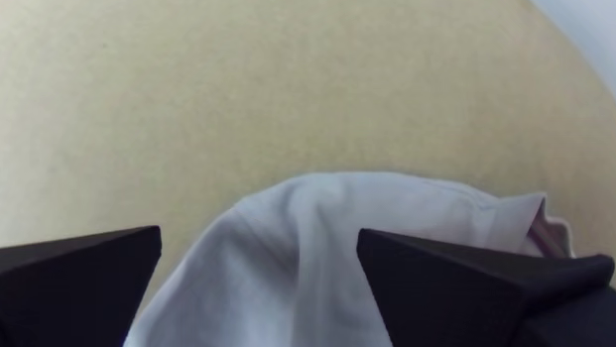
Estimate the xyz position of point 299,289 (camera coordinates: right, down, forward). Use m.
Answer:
(-0.003, 0.050, 0.140)

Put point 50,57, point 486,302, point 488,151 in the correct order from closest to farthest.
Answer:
point 486,302 → point 50,57 → point 488,151

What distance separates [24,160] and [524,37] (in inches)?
13.19

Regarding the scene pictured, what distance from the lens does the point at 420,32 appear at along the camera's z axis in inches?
7.30

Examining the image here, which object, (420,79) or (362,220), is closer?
(362,220)

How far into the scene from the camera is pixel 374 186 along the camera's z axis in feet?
0.506

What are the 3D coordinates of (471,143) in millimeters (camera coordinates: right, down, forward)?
(93, -15, 177)

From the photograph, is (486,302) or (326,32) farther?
(326,32)

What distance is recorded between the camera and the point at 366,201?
15.2 cm

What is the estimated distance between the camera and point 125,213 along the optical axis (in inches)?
5.24

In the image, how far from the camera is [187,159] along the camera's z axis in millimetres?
143

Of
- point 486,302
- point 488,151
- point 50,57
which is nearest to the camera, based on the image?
point 486,302

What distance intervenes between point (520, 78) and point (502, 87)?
25mm

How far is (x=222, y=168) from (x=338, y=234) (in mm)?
59

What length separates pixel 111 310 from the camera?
0.235 feet

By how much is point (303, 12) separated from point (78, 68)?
12.4cm

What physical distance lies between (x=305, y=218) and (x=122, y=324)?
8.6cm

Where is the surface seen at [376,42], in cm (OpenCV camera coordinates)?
(3.9, -7.2, 17.7)

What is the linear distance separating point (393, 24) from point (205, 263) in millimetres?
163

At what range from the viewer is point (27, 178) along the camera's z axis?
124mm

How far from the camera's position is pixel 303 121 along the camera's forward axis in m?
0.158

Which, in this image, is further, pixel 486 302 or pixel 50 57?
pixel 50 57

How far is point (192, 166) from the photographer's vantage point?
0.143 meters
